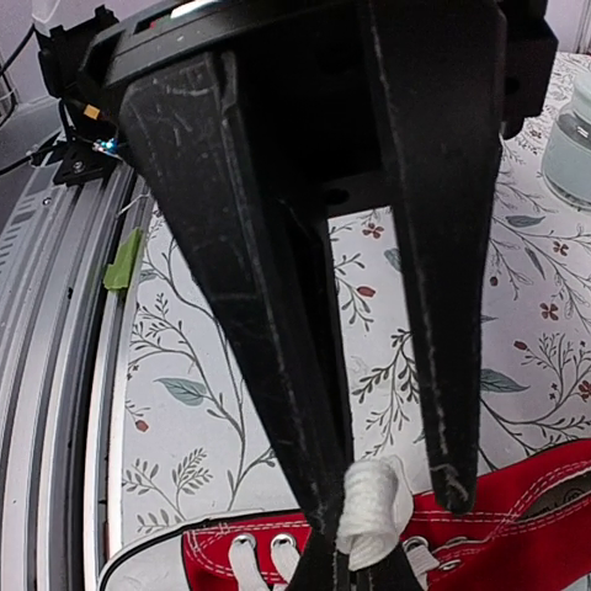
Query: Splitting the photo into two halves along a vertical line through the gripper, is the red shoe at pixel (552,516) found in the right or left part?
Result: right
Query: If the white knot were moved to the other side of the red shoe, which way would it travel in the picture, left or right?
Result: right
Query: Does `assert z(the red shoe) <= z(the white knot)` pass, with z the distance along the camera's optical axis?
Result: no
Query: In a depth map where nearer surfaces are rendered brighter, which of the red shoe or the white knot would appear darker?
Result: the red shoe
